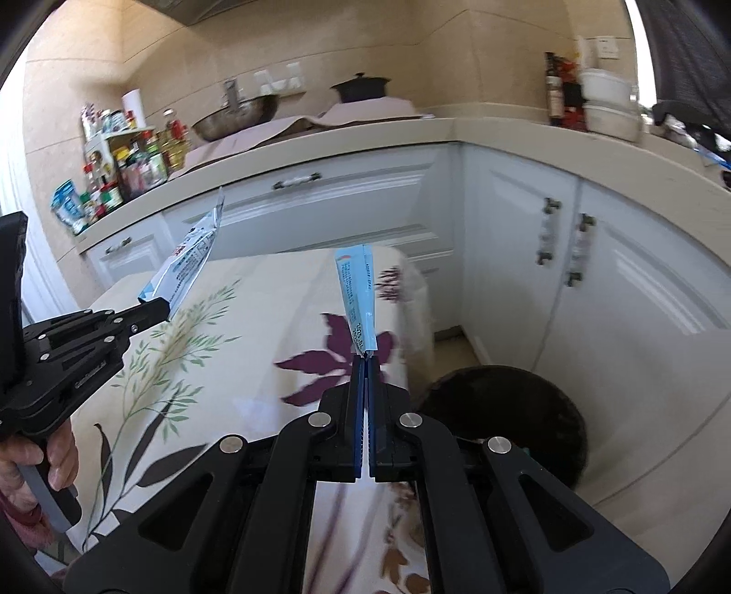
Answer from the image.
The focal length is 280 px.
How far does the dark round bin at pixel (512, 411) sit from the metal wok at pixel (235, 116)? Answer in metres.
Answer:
about 0.988 m
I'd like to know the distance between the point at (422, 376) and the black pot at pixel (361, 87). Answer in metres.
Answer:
about 0.844 m
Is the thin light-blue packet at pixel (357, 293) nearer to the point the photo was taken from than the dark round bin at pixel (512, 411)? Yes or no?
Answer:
yes
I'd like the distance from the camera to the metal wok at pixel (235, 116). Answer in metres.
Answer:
about 0.639 m
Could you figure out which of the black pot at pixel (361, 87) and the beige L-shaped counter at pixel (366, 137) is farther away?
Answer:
the black pot
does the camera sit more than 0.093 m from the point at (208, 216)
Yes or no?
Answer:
yes
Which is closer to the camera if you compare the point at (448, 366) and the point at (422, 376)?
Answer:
the point at (422, 376)
